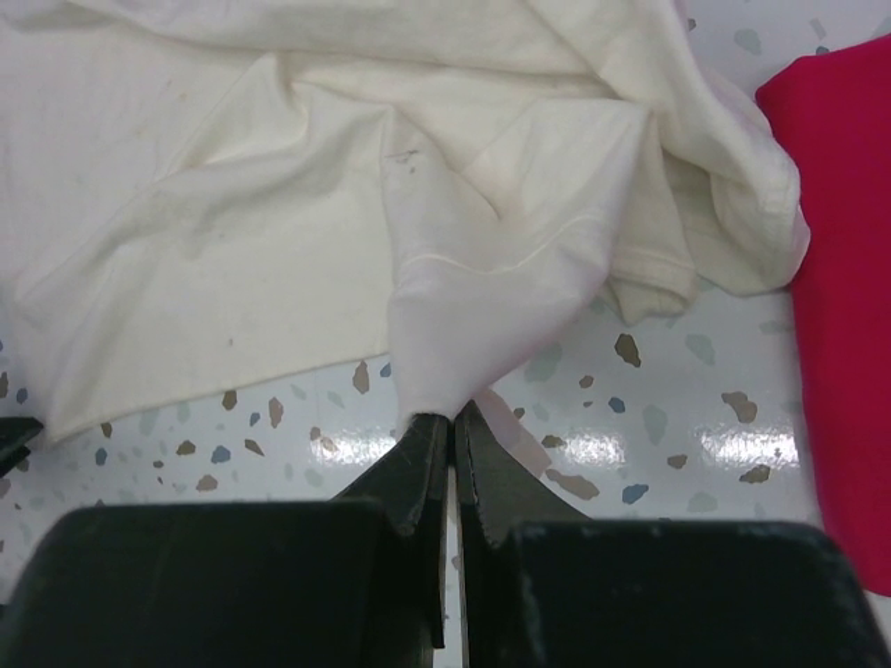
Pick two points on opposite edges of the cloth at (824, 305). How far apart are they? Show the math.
Physical span ≈ 21.3 cm
Edge pixels: (824, 54), (824, 522)
Apparent span = 522 - 54 = 468 px
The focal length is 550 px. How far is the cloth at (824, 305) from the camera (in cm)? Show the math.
Depth = focal length · physical span / apparent span = 550 · 21.3 / 468 = 25.0 cm
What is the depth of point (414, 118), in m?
0.326
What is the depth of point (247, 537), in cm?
3.2
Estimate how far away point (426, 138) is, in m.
0.318
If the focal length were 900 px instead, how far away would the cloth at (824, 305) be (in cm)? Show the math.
Depth = focal length · physical span / apparent span = 900 · 21.3 / 468 = 41.0 cm
